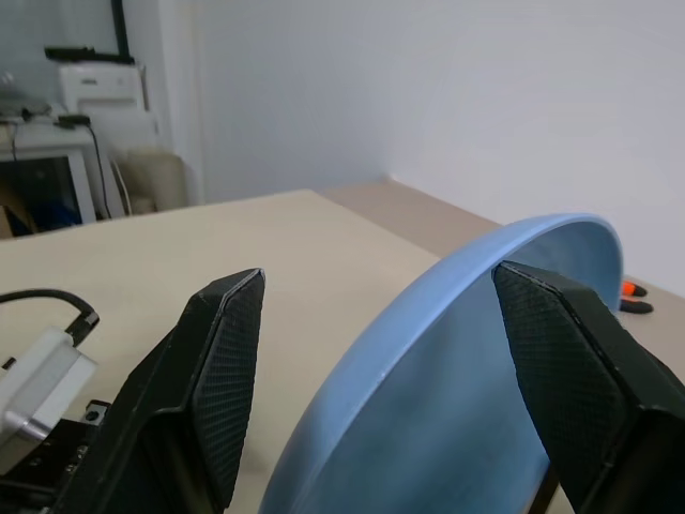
Out of the point at (523, 273) and the point at (203, 391), which one is the farther away?

The point at (523, 273)

Okay, the point at (593, 493) versus the point at (477, 485): which one's closer to the camera?

The point at (593, 493)

Estimate the distance between the camera and the point at (319, 468).

Approx. 0.07 m

